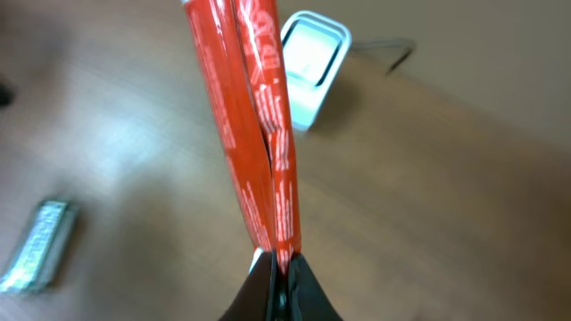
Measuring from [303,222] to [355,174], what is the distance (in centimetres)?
9.9

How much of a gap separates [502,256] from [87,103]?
1.943 ft

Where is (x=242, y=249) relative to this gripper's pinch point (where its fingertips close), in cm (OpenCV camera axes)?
(-4.8, 7.1, 24.7)

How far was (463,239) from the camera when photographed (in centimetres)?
37.3

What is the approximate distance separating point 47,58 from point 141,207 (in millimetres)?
284

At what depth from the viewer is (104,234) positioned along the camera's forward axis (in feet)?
1.095

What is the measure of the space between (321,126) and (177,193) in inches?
8.55

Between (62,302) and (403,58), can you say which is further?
(403,58)

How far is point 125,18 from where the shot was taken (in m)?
0.471

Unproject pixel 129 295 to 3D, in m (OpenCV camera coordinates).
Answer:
(-0.166, 0.148, 0.311)

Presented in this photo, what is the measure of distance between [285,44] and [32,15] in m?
0.416

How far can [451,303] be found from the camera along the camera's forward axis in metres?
0.339

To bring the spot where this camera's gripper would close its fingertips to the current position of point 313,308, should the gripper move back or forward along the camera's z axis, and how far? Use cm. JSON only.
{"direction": "back", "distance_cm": 3.6}

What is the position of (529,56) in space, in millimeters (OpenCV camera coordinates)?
(296, -124, 344)

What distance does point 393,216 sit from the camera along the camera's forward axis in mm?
377

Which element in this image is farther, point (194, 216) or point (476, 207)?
point (476, 207)

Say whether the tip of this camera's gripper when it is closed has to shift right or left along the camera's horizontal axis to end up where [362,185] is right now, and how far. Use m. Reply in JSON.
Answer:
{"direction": "right", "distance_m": 0.108}

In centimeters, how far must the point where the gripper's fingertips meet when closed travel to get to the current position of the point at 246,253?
26.1

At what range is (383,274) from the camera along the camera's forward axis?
34.6 cm

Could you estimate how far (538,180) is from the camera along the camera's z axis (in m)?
0.420

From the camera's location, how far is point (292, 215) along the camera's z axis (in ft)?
0.288

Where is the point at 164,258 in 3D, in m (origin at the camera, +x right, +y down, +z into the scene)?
(-0.135, 0.113, 0.330)

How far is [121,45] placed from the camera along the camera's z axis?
447 mm

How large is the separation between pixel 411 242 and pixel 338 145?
15.7cm

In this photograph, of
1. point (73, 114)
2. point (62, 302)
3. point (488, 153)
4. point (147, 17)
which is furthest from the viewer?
point (147, 17)

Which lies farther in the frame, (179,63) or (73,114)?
(179,63)

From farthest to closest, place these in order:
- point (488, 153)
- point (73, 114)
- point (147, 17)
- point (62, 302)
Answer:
point (147, 17), point (488, 153), point (73, 114), point (62, 302)
